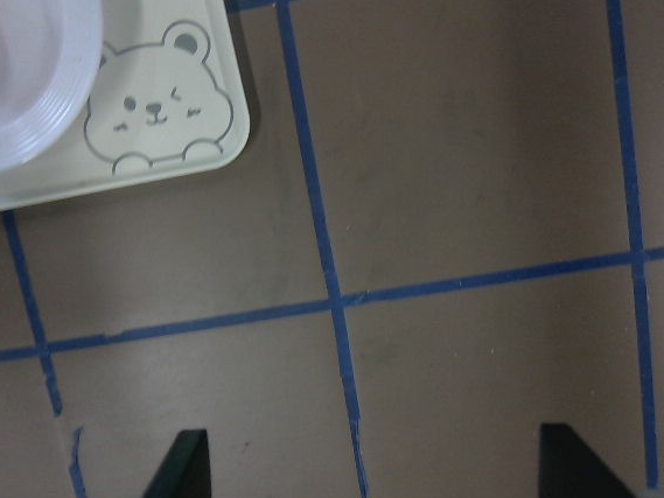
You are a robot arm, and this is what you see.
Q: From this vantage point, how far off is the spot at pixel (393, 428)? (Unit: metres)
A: 0.451
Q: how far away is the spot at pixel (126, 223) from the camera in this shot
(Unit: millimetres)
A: 424
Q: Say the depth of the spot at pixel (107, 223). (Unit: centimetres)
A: 42.5
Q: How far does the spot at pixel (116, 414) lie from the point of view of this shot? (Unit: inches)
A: 17.7
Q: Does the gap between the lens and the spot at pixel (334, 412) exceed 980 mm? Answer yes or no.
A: no
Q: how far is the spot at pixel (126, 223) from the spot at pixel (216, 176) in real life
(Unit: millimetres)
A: 80
